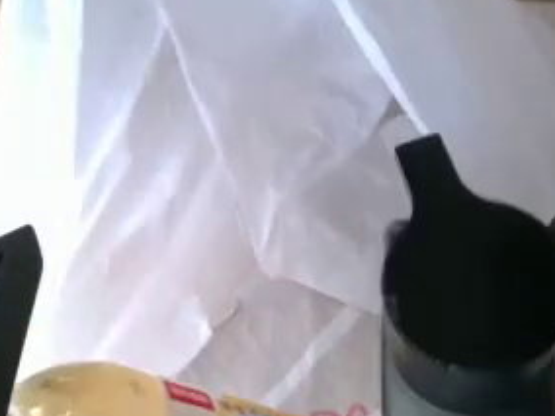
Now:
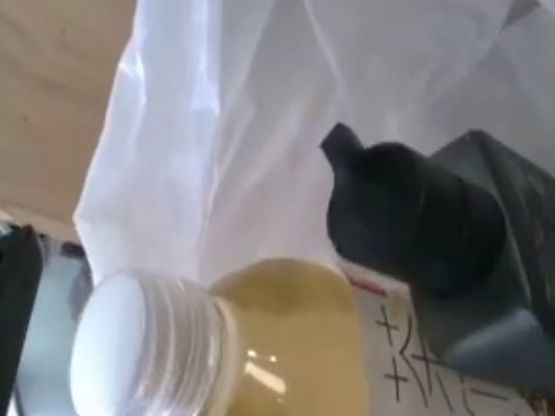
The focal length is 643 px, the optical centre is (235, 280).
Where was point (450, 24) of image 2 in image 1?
[331, 107]
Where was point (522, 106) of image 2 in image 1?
[396, 198]
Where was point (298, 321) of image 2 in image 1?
out of view
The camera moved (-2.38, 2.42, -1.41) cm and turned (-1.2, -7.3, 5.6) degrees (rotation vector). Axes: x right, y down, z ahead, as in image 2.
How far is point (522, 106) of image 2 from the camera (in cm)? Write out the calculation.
In image 1: (396, 198)
Lens distortion: small
Corrected for the turn = (396, 198) rotated by (1.2, 7.3, -5.6) degrees = (477, 161)
Parallax in y = 161 - 106 = 55 px
Pixels from centre = 161 - 280 = -119 px
Depth = (focal length * move down - pixels from centre * move ahead) / parallax = (643 * 2.42 - (-119) * (-1.41)) / 55 = (1556.06 - 167.79) / 55 = 1388.27 / 55 = 25.2 cm
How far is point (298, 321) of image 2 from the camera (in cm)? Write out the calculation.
In image 1: out of view, so can't triangulate
Estimated depth ~ 15.8 cm
